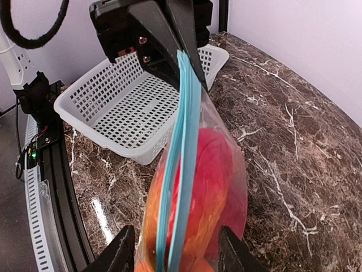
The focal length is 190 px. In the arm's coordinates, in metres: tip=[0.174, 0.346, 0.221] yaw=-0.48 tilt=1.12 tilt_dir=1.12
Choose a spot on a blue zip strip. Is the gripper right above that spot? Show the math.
Blue zip strip: at (181, 141)
Going straight down, the gripper lands at: (176, 234)
Gap right in the picture ≈ 0.004 m
Gap up in the picture ≈ 0.045 m
Picture right, in the arm's axes = (cos(yaw), sin(yaw)) = (cos(-0.48), sin(-0.48)) = (0.887, -0.462)
Picture up, in the arm's axes = (-sin(yaw), cos(yaw)) = (0.462, 0.887)
Move = gap right × picture right + gap up × picture up = 0.004 × (0.887, -0.462) + 0.045 × (0.462, 0.887) = (0.024, 0.038) m
New position = tip + move = (0.174, 0.346) + (0.024, 0.038) = (0.198, 0.384) m
Distance to move = √(0.024² + 0.038²) = 0.045 m
Lined up (within 0.02 m)? 0.045 ≥ 0.02, so no
